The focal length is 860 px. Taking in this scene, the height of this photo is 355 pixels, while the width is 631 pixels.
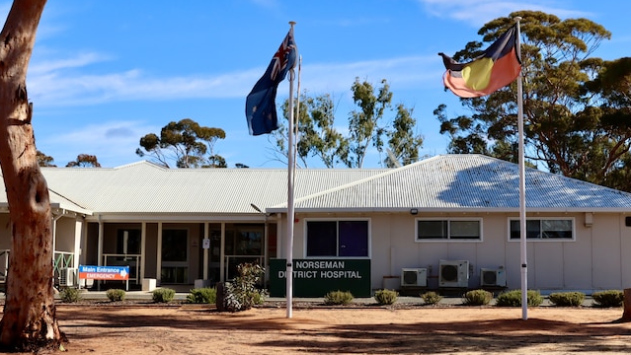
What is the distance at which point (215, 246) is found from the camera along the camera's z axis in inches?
1166

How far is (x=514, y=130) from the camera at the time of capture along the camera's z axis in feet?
134

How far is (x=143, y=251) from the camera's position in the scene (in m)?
28.4

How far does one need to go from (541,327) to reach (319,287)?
717 cm

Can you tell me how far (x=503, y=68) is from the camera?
16.4 metres

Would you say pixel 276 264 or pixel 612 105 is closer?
pixel 276 264

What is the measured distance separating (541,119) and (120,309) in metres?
25.2

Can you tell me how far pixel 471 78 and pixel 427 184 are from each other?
10839mm

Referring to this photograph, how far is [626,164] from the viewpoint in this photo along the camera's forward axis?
3869cm

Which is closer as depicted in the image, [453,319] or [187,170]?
[453,319]

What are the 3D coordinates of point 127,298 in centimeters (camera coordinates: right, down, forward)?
(-493, 318, 2272)

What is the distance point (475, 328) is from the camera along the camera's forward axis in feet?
50.3

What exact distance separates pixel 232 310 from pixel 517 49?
26.1 feet

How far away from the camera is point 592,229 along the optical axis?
24.9 meters

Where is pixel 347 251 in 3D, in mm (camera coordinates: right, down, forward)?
(941, 2212, 25454)

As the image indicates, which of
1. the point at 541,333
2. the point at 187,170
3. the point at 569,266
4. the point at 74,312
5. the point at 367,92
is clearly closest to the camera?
the point at 541,333

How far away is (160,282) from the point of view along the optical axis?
28.9 meters

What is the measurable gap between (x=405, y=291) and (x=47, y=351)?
14.5 metres

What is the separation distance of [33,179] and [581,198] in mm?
17844

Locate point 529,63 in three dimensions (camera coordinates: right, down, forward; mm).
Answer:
(9625, -5121, 38115)

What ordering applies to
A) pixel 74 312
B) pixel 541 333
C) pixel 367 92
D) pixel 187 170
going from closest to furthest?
pixel 541 333 → pixel 74 312 → pixel 187 170 → pixel 367 92

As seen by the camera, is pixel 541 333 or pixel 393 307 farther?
pixel 393 307

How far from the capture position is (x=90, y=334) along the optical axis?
1380 cm
